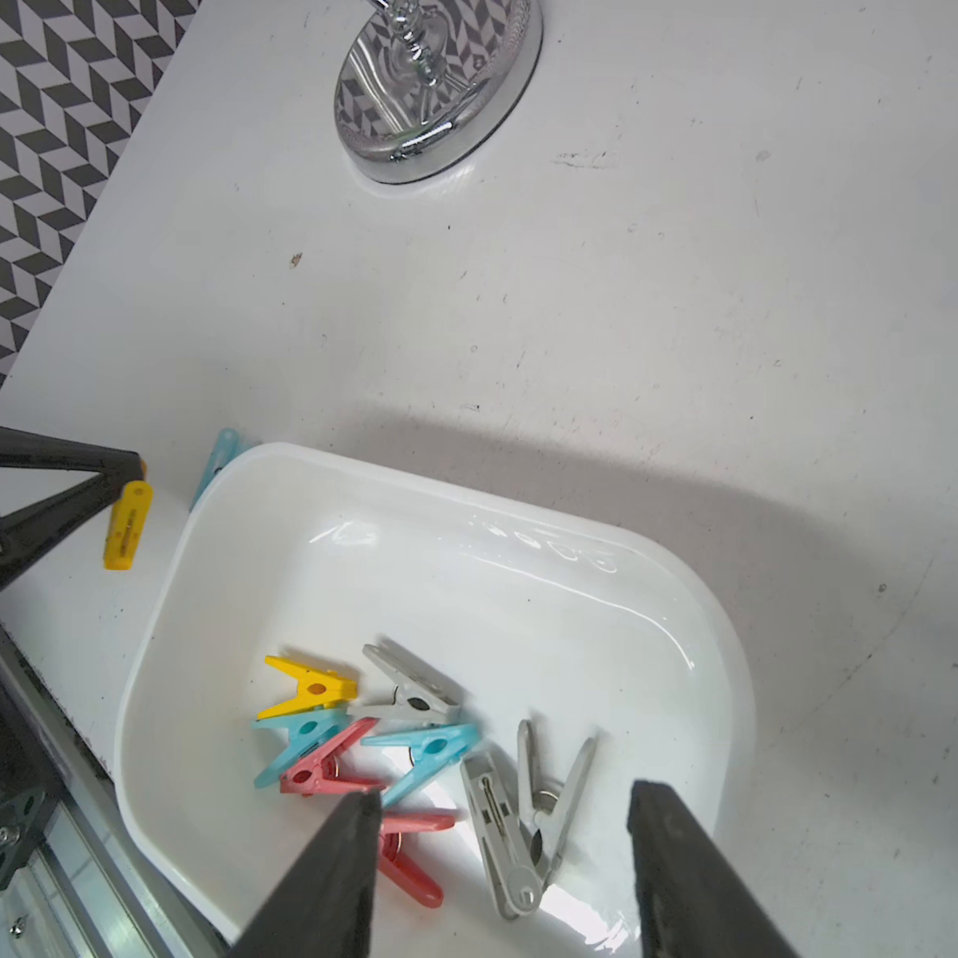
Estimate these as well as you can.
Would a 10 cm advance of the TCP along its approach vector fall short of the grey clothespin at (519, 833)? no
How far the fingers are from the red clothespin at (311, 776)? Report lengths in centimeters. 18.2 cm
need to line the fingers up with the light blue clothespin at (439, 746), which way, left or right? left
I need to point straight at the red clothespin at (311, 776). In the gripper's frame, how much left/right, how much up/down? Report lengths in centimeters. 7.2 cm left and 13.1 cm down
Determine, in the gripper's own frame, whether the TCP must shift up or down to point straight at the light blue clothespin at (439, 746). down
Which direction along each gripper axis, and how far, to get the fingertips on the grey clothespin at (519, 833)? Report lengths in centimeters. 1.9 cm right, 11.3 cm down and 6.8 cm forward
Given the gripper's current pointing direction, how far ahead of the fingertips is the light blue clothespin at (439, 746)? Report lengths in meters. 0.098 m
